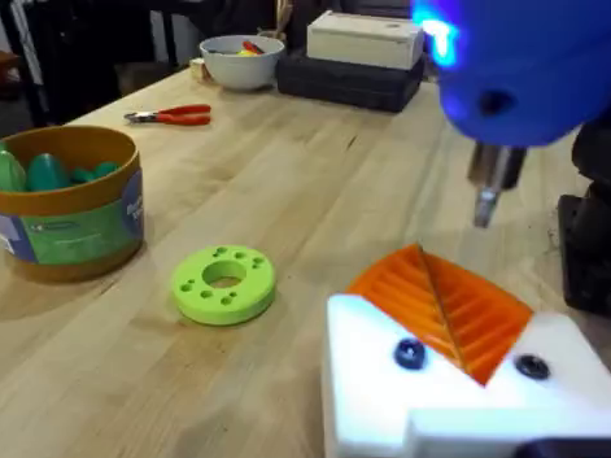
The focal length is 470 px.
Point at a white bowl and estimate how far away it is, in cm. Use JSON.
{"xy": [244, 73], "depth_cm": 82.3}
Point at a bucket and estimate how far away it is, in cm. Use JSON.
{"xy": [68, 231], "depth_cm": 38.8}
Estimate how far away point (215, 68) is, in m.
0.827
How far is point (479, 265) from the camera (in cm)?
46.1
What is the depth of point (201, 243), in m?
0.480
